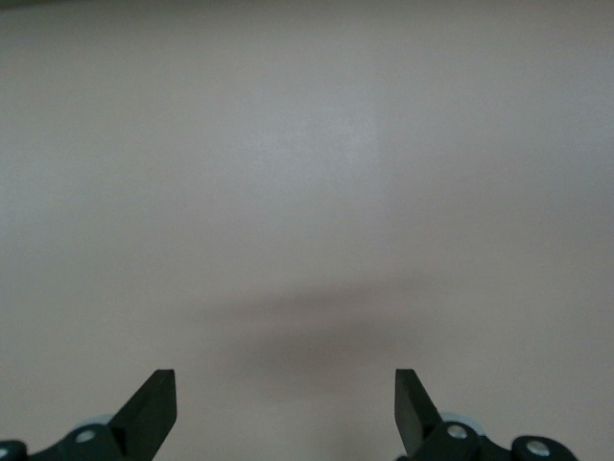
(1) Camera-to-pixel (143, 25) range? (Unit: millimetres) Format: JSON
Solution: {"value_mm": 563}
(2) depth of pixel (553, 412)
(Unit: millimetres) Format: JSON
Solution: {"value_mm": 612}
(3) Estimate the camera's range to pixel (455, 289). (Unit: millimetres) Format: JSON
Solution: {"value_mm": 596}
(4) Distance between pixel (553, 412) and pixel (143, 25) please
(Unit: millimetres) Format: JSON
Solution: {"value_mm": 902}
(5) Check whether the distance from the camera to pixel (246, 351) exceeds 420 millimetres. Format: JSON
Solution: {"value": true}
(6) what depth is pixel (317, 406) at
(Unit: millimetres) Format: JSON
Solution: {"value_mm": 615}
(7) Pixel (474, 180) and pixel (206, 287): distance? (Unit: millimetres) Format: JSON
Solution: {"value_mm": 458}
